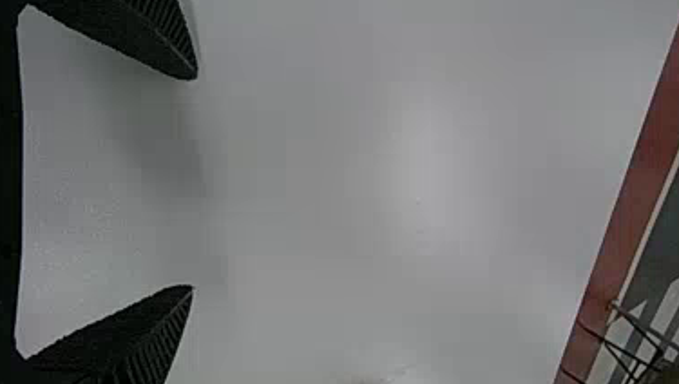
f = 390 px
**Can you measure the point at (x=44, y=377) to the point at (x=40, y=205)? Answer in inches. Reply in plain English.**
distance from the point at (x=44, y=377) to the point at (x=40, y=205) is roughly 3.5 inches

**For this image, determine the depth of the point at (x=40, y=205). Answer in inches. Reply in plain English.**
The point at (x=40, y=205) is at a depth of 6.7 inches.

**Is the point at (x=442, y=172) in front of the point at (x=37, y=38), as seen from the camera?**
no

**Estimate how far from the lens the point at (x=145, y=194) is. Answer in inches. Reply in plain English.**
Seen from the camera, the point at (x=145, y=194) lies at a depth of 7.4 inches.

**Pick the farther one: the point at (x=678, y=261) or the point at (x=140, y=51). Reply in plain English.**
Comparing the point at (x=140, y=51) and the point at (x=678, y=261), the more distant object is the point at (x=678, y=261).

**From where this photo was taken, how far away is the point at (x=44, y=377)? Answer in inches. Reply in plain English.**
The z-distance from the camera to the point at (x=44, y=377) is 4.3 inches.

